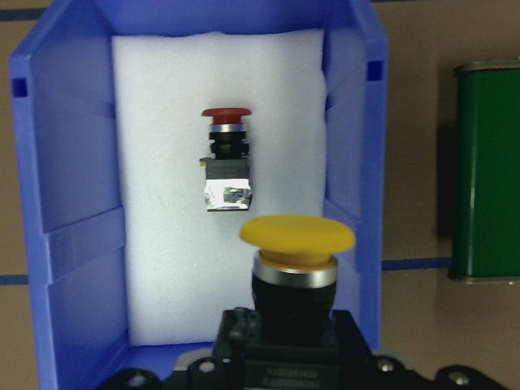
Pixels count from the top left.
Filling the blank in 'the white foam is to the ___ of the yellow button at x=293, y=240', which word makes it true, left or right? left
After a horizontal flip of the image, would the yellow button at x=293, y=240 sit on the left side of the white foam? yes
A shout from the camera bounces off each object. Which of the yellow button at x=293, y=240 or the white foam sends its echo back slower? the white foam
